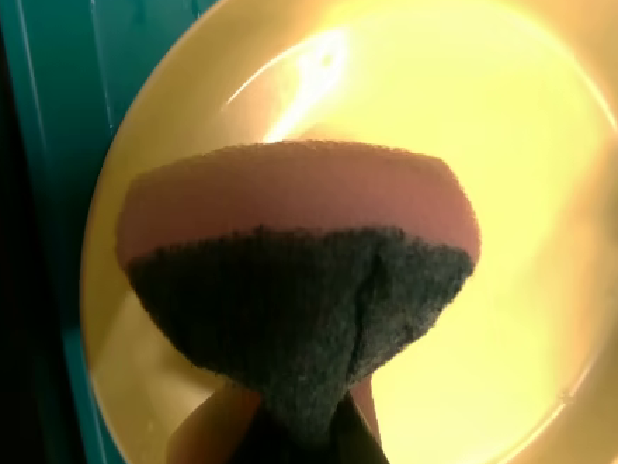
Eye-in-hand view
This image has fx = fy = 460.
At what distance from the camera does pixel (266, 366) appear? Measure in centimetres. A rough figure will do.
7 cm.
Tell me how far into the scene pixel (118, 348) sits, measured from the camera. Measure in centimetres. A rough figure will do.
12 cm.
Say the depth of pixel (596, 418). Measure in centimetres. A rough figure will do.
15 cm.
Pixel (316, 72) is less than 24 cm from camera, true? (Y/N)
Y.
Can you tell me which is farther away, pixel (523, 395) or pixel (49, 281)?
Pixel (523, 395).
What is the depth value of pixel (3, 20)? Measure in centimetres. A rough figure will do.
11 cm.
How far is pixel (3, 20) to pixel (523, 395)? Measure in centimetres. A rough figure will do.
18 cm.
